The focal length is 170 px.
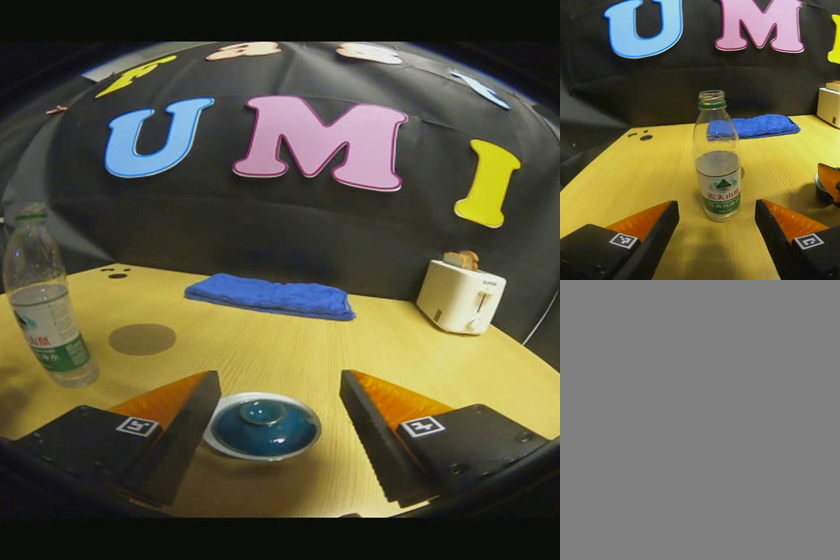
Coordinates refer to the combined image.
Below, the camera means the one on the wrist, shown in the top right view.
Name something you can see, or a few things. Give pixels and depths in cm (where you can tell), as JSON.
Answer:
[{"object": "teacup", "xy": [819, 186]}, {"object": "blue towel", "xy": [767, 125], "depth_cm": 54.2}, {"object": "water bottle", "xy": [717, 157]}]

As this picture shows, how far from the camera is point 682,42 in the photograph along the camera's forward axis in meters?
0.471

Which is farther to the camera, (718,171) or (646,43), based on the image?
(646,43)

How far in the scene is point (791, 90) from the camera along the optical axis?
0.578m

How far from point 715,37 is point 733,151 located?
1.631 feet

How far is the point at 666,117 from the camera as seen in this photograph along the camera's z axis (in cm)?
66.6

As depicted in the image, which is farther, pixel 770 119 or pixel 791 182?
pixel 770 119

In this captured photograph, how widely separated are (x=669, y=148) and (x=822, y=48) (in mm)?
782

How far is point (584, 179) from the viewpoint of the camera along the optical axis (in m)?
0.377

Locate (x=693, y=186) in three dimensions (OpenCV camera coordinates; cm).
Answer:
(-1.7, 11.5, 34.2)

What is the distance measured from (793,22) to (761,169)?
24.68 inches

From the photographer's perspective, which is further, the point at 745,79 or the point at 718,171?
the point at 745,79

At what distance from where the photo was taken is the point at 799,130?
0.517 meters

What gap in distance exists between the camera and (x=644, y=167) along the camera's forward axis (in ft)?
1.409

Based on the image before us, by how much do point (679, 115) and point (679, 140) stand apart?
0.159m

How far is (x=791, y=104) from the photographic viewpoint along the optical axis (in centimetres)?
61.8

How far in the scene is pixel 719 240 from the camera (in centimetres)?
20.8

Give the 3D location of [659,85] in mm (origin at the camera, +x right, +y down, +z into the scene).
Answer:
(-160, -233, 574)
